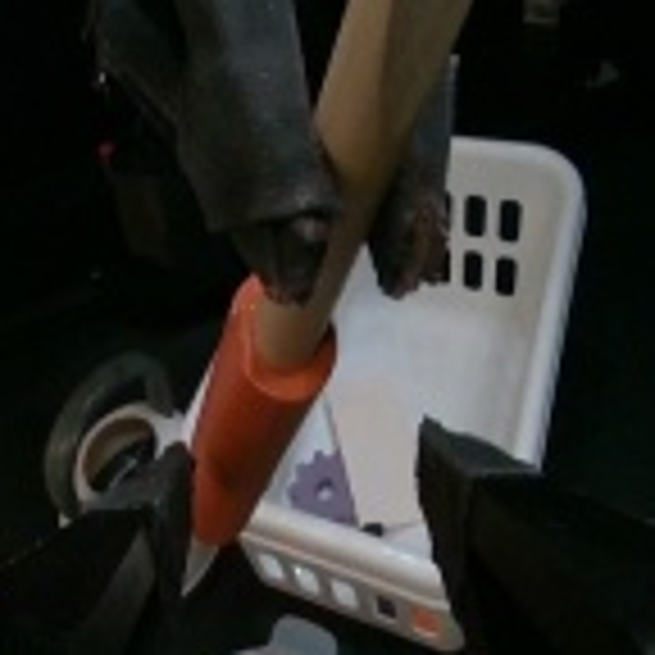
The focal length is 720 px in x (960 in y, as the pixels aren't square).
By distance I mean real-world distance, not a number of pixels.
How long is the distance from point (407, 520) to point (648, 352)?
21.3cm

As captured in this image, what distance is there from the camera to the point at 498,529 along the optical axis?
108 millimetres

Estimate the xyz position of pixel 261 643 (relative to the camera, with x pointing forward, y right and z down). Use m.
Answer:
(0.460, -0.043, 0.156)

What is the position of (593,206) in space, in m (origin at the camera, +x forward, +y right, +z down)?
(0.662, 0.236, -0.079)

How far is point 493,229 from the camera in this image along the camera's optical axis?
22.15 inches

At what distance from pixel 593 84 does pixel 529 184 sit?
0.263 m

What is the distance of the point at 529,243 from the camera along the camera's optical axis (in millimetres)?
543

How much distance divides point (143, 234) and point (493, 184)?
1.001 ft

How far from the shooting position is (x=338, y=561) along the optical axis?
1.209 ft

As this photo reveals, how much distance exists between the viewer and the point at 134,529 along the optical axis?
0.335 ft

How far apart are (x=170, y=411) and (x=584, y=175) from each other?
425 millimetres

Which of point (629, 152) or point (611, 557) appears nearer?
point (611, 557)

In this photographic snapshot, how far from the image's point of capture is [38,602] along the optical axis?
8.4cm

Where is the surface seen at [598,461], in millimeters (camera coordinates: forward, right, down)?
(508, 187, 70)

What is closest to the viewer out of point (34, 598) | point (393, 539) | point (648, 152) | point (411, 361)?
point (34, 598)

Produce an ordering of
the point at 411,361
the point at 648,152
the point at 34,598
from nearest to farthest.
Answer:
1. the point at 34,598
2. the point at 411,361
3. the point at 648,152

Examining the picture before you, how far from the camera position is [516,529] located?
0.335ft

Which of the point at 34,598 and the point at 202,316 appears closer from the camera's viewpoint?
the point at 34,598

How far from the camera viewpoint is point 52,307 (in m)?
0.661

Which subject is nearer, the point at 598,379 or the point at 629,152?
the point at 598,379

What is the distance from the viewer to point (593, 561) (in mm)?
91

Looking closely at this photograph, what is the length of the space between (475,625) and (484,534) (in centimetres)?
1.5

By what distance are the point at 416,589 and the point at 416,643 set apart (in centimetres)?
11.3
